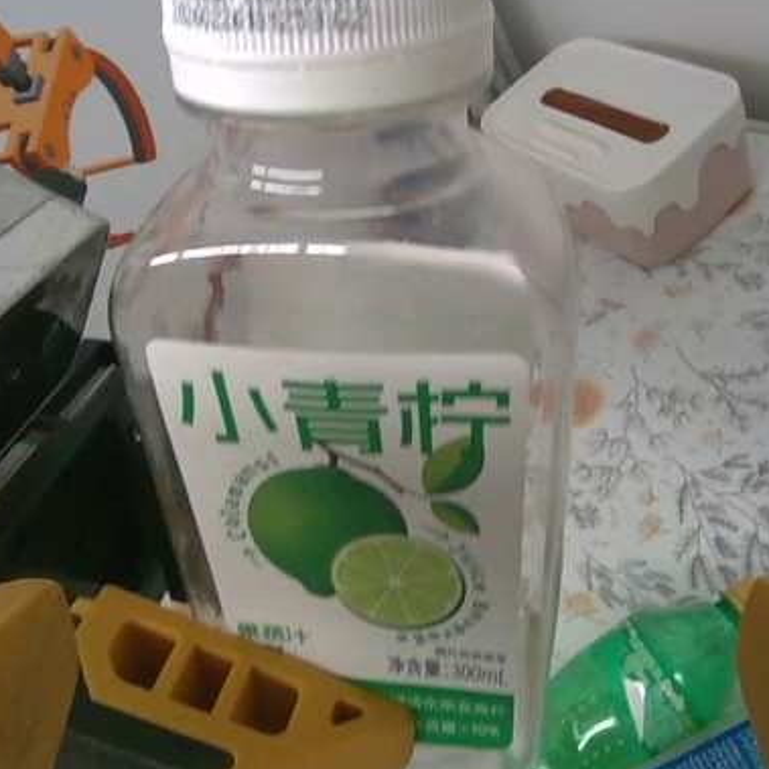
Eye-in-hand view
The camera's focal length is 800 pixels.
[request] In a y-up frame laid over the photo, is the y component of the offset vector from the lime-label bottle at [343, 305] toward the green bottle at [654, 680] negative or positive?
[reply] negative
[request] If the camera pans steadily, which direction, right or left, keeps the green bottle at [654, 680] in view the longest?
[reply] right
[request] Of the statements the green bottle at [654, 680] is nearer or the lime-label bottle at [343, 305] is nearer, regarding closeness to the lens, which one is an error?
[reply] the green bottle is nearer
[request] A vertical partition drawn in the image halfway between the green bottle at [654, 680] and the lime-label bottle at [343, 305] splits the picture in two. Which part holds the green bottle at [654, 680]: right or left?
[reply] right
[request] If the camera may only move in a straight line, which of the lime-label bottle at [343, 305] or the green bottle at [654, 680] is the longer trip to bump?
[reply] the green bottle
